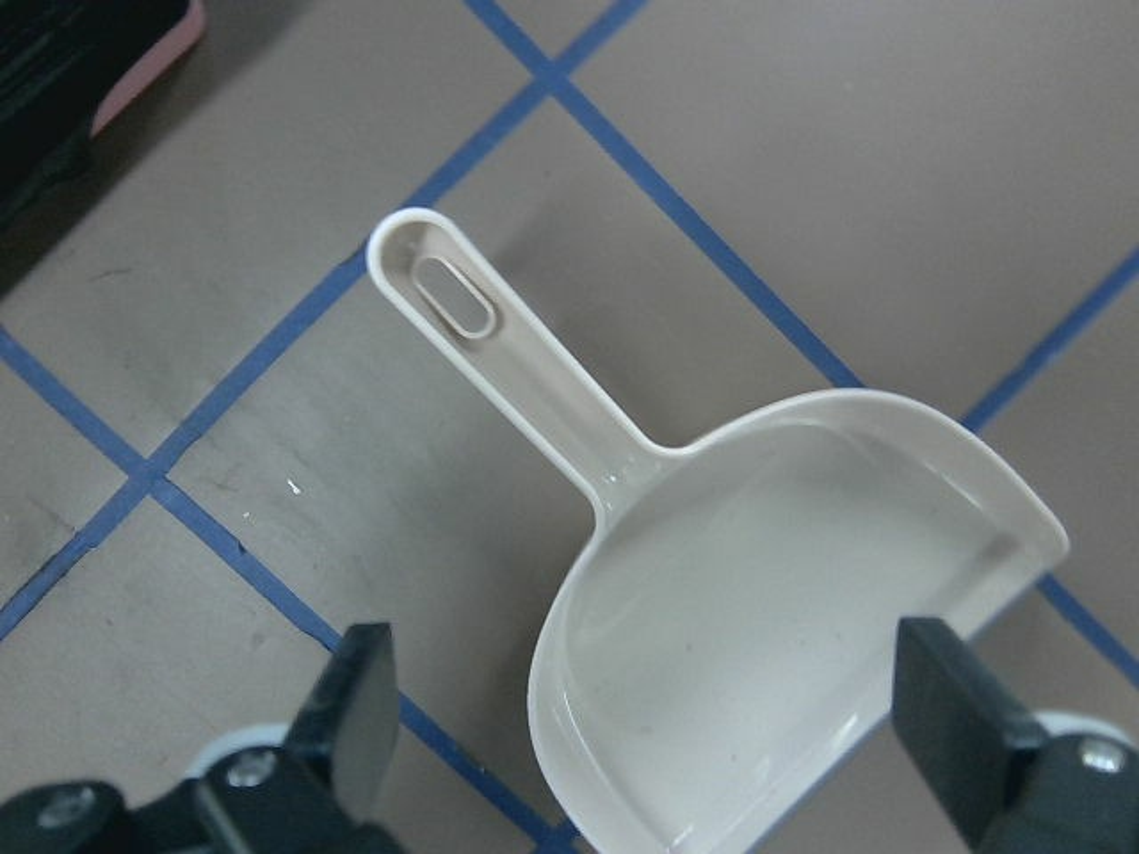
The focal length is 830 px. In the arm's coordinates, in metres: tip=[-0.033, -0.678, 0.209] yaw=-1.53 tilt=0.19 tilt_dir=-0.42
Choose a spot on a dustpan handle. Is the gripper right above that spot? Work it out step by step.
Dustpan handle: at (424, 265)
Spot straight below the gripper: (583, 496)
Gap right in the image ≈ -0.066 m
Gap up in the image ≈ 0.100 m
Image right, in the arm's axes = (cos(yaw), sin(yaw)) = (cos(-1.53), sin(-1.53)) = (0.041, -0.999)
Image up, in the arm's axes = (-sin(yaw), cos(yaw)) = (0.999, 0.041)
Move = gap right × image right + gap up × image up = -0.066 × (0.041, -0.999) + 0.100 × (0.999, 0.041) = (0.097, 0.070) m
Goal = tip + move = (-0.033, -0.678) + (0.097, 0.070) = (0.064, -0.608) m
Length of the move = √(0.097² + 0.070²) = 0.120 m
Lined up (within 0.02 m)? 0.120 ≥ 0.02, so no
